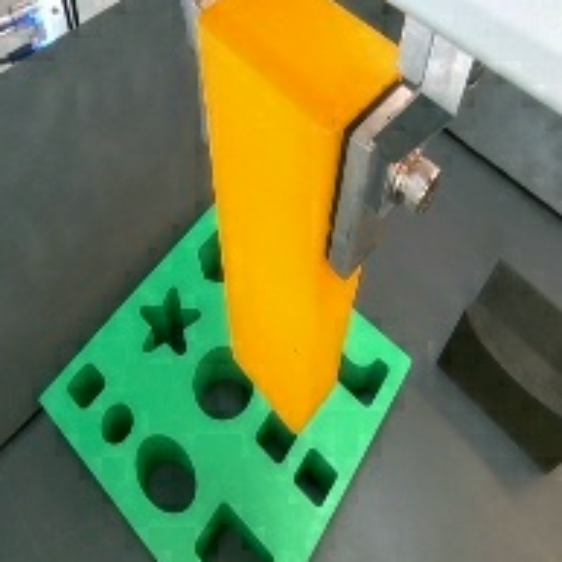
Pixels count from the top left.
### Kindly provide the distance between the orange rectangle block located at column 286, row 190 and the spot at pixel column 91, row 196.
0.35 meters

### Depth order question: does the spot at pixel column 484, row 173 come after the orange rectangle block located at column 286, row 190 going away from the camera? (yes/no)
yes

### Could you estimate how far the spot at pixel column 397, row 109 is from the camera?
0.11 meters

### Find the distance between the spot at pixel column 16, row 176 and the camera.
0.39 meters

